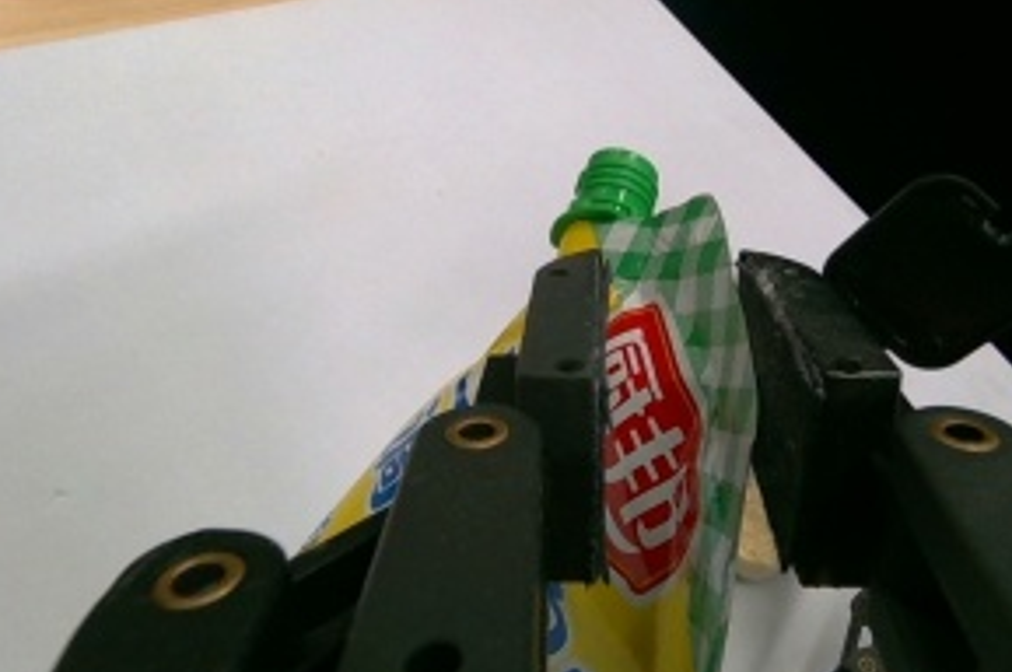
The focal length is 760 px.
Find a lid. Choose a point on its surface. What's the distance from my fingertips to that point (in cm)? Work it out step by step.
Where the fingertips would meet: at (662, 318), depth ~ 11.2 cm
Lid: at (943, 267), depth ~ 30.7 cm
Ahead = object depth - fingertip depth = 30.7 - 11.2 = 19.5 cm
Right of the fingertips ~ 13.1 cm
Down from the fingertips ~ -1.7 cm
Distance = sqrt(ahead**2 + right**2 + down**2) = sqrt(19.5**2 + 13.1**2 + (-1.7)**2) = 23.6 cm
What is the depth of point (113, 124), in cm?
29.7
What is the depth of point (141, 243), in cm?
27.7
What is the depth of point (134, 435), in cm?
24.2
